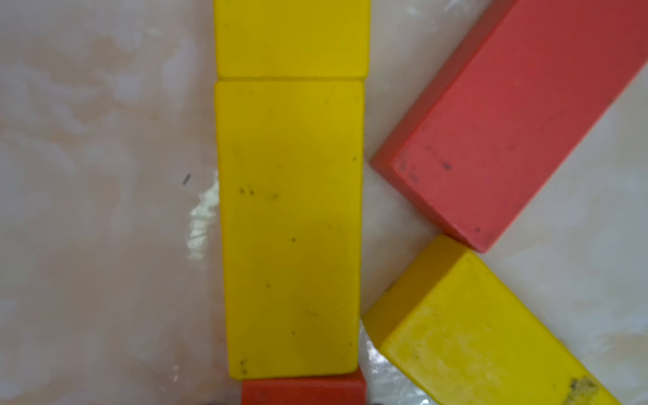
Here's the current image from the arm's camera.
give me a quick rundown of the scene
Several red and yellow rectangular blocks sit on a pale, glossy, marble-patterned surface. Two yellow ones line up end to end near the middle with a bit of red below them, and a slanted red block and a slanted yellow block meet on the right. The left side is mostly bare surface.
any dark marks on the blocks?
Yes, small dark specks and scuffs.
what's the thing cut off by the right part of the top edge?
It's a red rectangular block lying at an angle.
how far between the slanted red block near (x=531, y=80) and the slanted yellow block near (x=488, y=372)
6.2 cm
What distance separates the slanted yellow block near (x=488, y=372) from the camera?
8.6 cm
